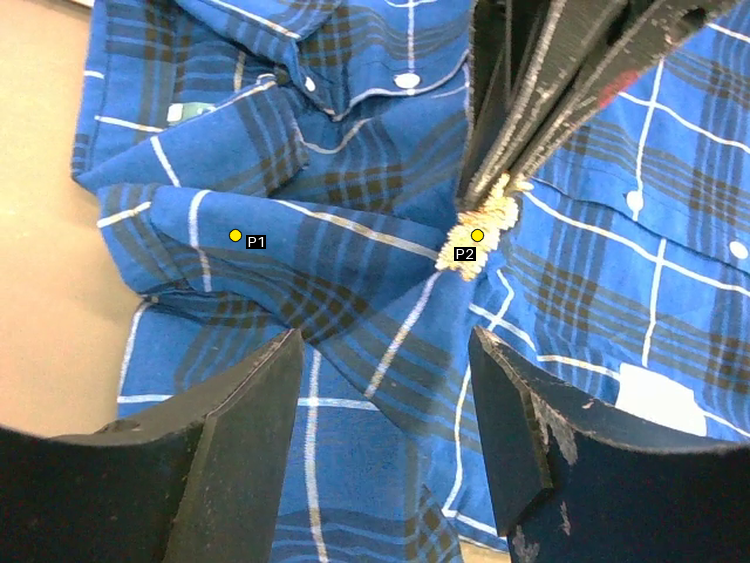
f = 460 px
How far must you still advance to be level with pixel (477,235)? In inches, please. Looks like 1.1 in.
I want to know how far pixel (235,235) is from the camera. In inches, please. I'd estimate 8.0 in.
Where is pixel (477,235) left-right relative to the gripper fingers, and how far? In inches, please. Probably 1.2 in to the right.
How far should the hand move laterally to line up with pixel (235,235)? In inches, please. 2.6 in to the left, roughly.
